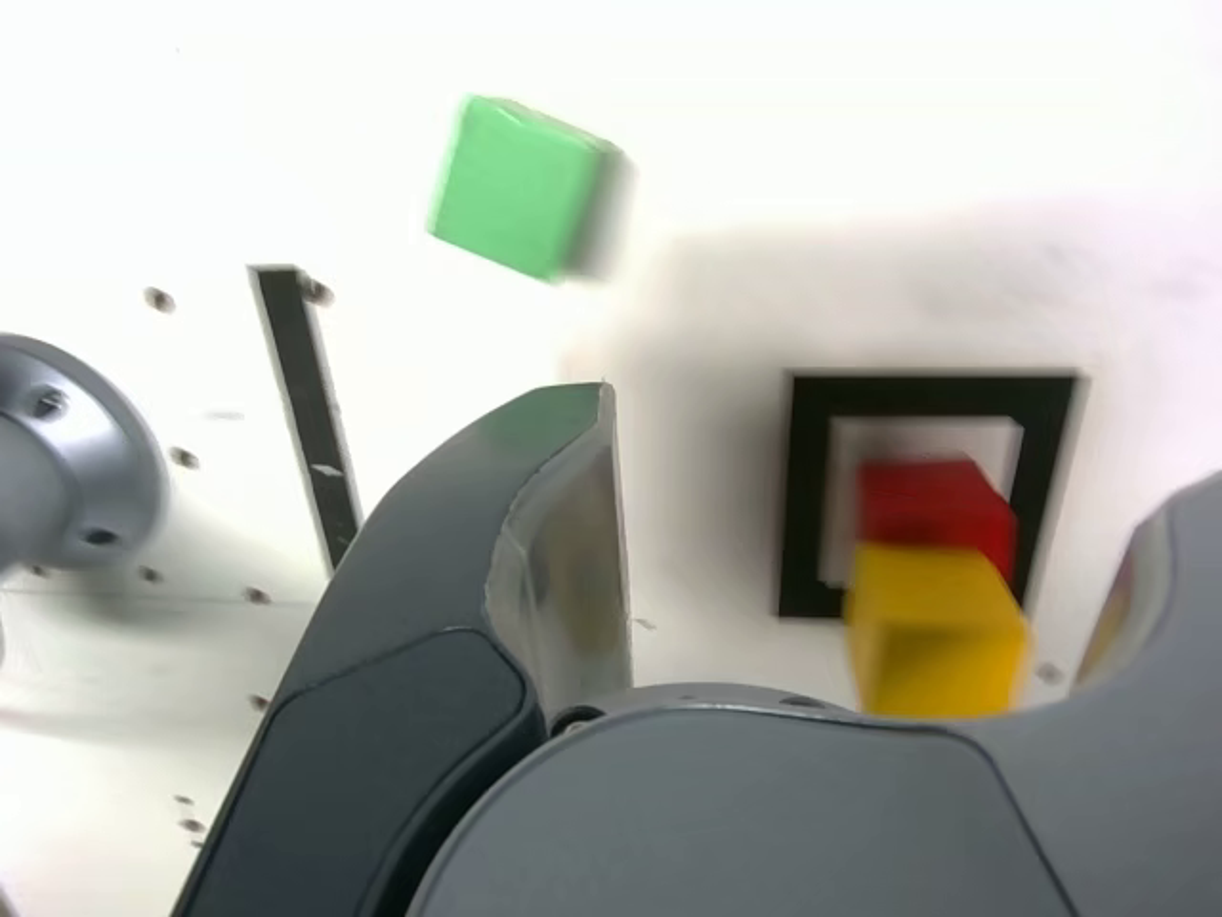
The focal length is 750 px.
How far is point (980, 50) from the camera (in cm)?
21.1
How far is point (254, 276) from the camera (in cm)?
26.9
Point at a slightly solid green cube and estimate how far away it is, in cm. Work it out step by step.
Pixel: (520, 182)
Edges: (487, 256), (543, 114)
Size in pixels = sqrt((543 - 487)**2 + (256 - 114)**2) = 153 px
Real size ~ 4.2 cm
Distance from the camera = focal length * real size / size in pixels = 750 * 4.2 / 153 = 20.6 cm
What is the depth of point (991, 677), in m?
0.207
